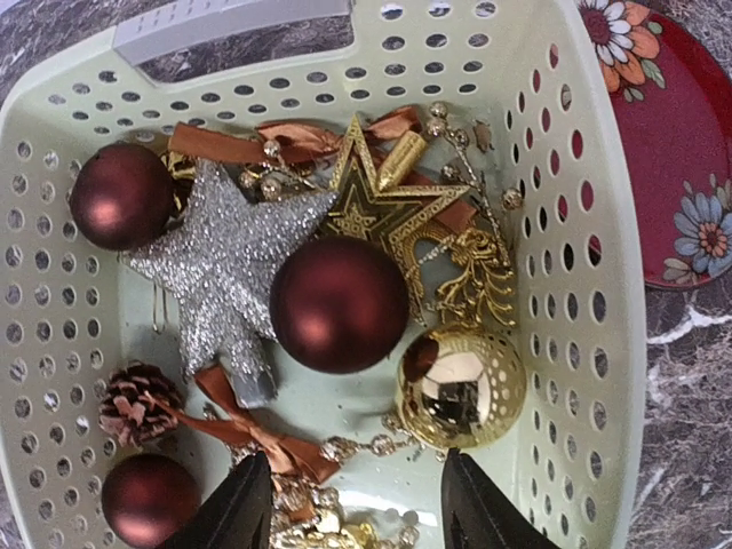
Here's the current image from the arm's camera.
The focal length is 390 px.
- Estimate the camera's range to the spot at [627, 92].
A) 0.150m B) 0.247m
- A)
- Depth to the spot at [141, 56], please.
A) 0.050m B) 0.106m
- B)
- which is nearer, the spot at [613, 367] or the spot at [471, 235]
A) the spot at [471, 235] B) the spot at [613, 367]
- B)
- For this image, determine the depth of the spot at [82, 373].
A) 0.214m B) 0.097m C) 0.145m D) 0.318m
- C)
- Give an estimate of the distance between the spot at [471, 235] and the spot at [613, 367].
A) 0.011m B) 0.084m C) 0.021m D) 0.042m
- B)
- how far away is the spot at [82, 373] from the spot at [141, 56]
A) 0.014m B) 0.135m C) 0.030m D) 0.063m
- B)
